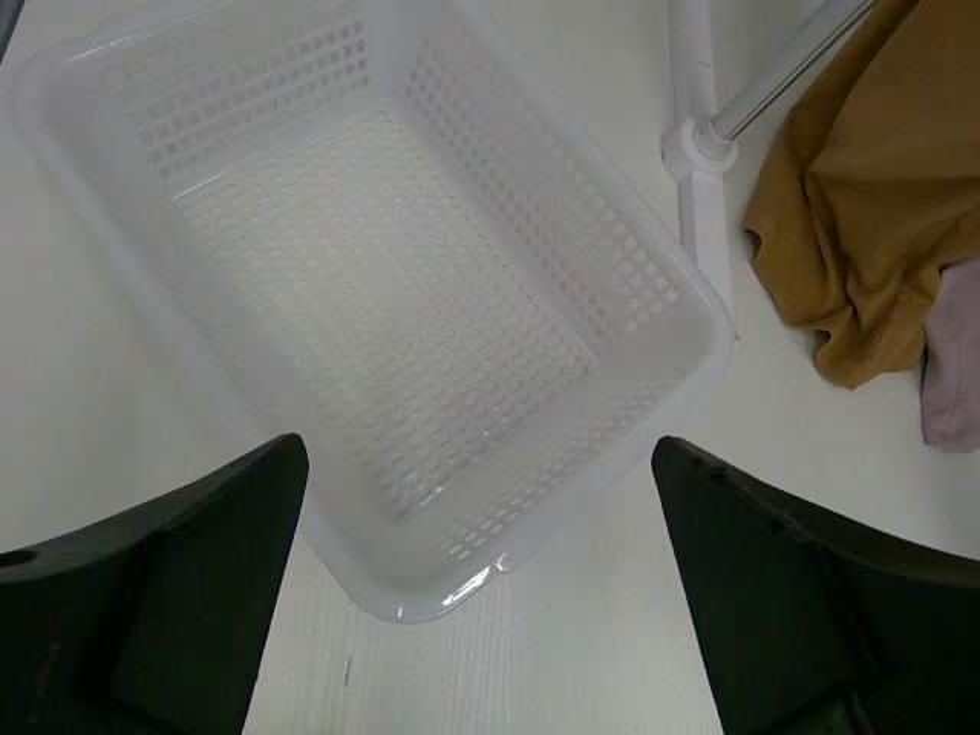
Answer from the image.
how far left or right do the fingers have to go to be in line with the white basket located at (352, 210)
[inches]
left: 3.9 in
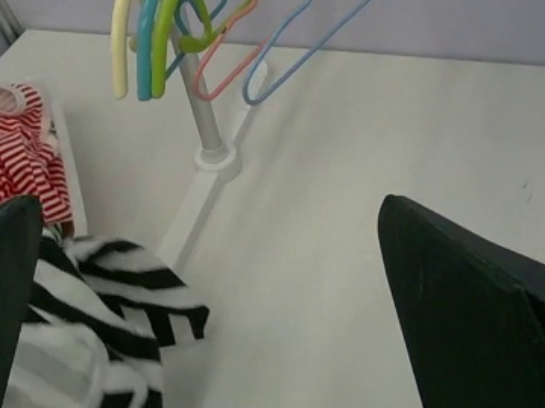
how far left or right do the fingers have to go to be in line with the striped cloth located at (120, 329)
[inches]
left: 2.7 in
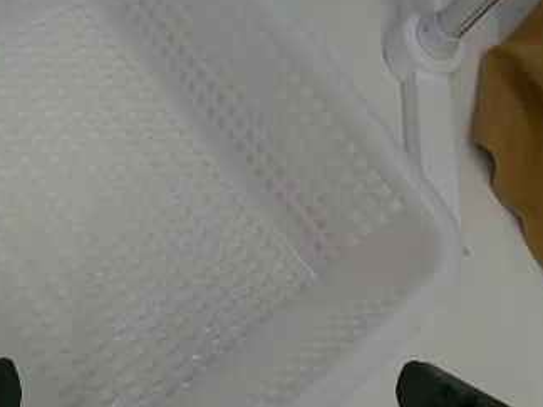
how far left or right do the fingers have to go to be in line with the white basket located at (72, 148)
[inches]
left: 3.8 in
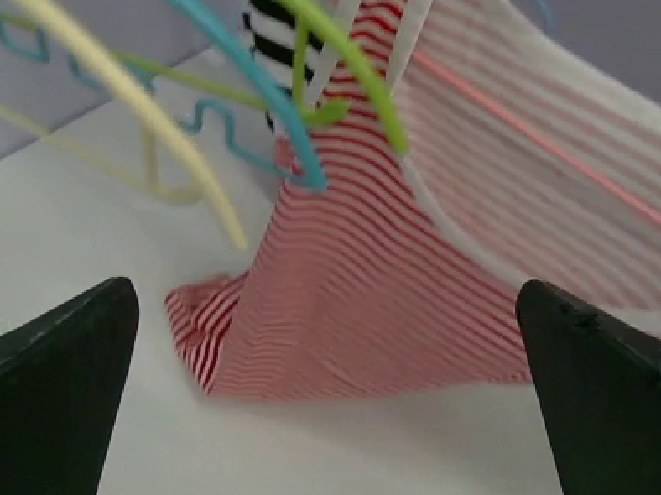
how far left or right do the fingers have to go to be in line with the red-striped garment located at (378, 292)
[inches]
right: 0.9 in
